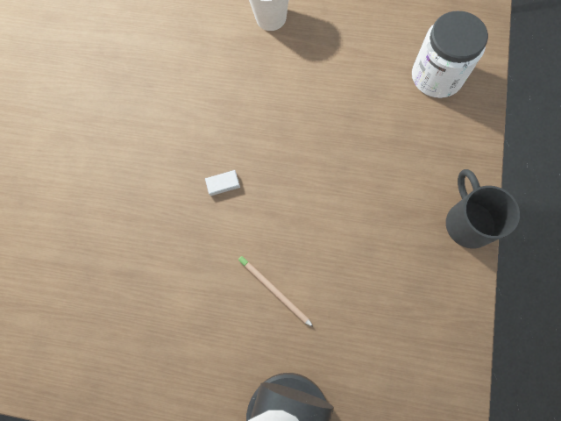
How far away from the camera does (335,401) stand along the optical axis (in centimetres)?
60.3

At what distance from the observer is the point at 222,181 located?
679mm

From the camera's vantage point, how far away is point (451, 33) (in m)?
0.618

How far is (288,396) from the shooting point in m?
0.452

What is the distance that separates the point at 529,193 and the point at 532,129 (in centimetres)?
22.6

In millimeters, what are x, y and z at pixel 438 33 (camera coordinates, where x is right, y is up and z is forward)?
(222, 247, 619)

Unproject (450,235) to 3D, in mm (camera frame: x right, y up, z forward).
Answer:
(250, -37, 649)

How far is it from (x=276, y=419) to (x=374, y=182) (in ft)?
1.296

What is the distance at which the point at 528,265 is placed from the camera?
135.4cm

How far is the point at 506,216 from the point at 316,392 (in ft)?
1.157

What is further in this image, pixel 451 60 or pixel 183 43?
pixel 183 43

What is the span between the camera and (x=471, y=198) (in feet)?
2.101

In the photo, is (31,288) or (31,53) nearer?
(31,288)

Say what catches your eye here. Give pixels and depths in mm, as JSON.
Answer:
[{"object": "jar", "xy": [450, 53], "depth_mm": 610}, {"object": "block", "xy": [222, 182], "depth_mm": 678}, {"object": "mug", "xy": [482, 213], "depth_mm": 656}, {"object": "pen", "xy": [274, 290], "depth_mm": 637}]

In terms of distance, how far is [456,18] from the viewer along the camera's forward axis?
2.047ft

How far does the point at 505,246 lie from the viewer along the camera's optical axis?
1.371 metres

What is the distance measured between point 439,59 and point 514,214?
24.0 centimetres

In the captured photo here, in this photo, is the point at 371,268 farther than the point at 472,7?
No
